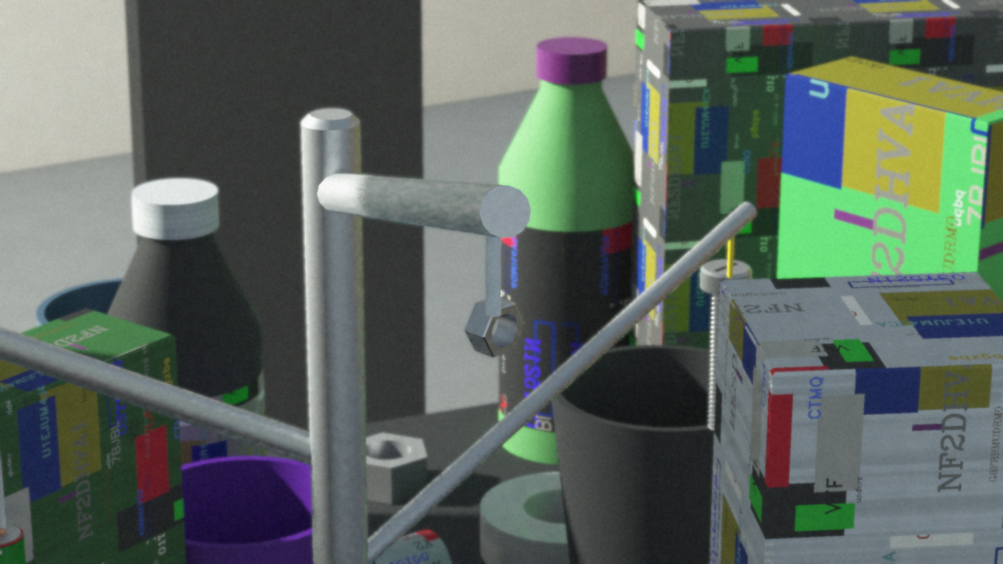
The nearer to the camera, of point (627, 131) and the nut at (395, 468), is the nut at (395, 468).
The Euclidean distance from the nut at (395, 468) to the bottle at (564, 228) measures 12.2 cm.
The distance from the camera to the bottle at (564, 228) is 100.9 cm.
Between point (23, 323) and point (251, 326), the one closer to the camera is point (251, 326).
Of point (923, 248) and point (764, 552), the lower depth value goes to point (764, 552).
The camera is separated from point (804, 104) by 89.9 cm.
Measured from the camera, point (929, 353) is 59.6 cm away.
The vector from point (627, 131) to point (251, 326) has a length of 359.5 cm.
